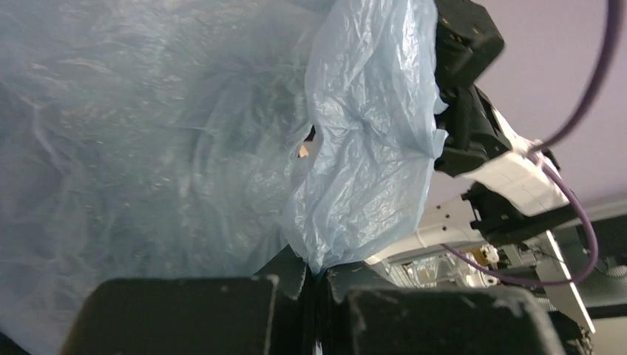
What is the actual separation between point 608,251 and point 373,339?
3.718 feet

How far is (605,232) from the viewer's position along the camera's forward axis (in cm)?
82.5

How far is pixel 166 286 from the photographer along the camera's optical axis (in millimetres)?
36

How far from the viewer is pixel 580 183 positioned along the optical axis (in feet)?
2.34

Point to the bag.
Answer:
(362,148)

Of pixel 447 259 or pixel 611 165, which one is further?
pixel 447 259

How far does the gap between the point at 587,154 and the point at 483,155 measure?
23.42 inches

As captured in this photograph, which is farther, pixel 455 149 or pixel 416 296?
pixel 455 149

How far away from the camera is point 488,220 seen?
459 millimetres

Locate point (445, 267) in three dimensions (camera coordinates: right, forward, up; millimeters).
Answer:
(425, 1068, -301)

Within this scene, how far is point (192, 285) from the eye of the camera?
36 millimetres

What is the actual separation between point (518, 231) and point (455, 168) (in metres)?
0.24

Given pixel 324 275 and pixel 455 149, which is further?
pixel 455 149

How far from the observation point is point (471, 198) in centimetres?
48.1

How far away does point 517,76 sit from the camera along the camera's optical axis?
638 millimetres

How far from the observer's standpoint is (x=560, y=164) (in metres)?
0.70

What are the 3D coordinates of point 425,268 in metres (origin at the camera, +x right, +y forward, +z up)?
(0.348, 1.038, -0.297)

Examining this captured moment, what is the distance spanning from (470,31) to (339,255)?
0.16 meters
